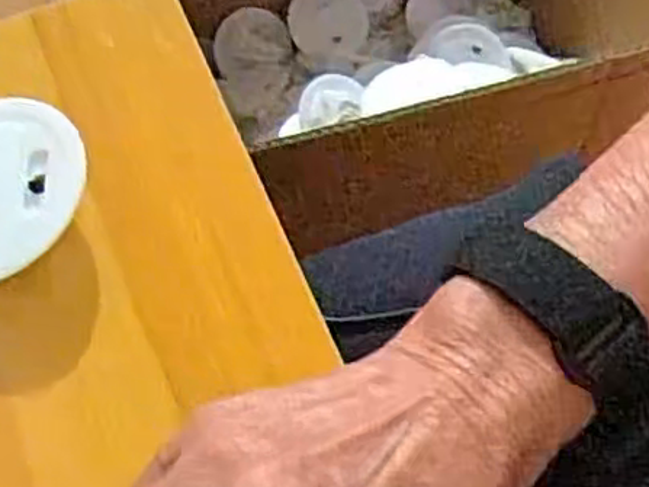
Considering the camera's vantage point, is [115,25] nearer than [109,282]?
No

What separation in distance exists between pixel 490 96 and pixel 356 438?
0.386 meters

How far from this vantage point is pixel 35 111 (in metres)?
0.314

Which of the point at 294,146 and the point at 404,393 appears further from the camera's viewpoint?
the point at 294,146

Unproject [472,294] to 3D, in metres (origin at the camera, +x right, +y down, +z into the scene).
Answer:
(0.040, 0.014, 0.252)

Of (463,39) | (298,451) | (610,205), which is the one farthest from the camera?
(463,39)

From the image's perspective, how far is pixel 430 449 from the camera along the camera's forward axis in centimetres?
22.2

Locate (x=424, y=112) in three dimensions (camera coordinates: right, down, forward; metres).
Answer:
(0.060, -0.078, 0.566)

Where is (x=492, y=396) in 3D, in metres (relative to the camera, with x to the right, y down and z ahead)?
(0.043, 0.039, 0.236)

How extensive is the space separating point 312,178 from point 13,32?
244 millimetres

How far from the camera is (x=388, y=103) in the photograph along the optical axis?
65.6 cm

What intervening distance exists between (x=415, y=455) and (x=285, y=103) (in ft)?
1.932

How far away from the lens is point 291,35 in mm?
824

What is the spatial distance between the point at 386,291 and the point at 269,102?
43.8 cm

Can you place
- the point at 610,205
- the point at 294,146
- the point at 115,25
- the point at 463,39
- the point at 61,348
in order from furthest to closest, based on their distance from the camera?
the point at 463,39 > the point at 294,146 > the point at 115,25 > the point at 61,348 > the point at 610,205

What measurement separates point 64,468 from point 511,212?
20.6cm

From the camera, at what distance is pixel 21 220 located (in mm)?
300

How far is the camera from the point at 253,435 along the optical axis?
0.707ft

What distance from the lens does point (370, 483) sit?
20.9 cm

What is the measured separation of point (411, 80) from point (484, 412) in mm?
458

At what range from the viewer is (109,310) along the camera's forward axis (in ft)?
1.027

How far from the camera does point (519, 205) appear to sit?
1.296ft

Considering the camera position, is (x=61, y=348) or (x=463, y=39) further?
(x=463, y=39)
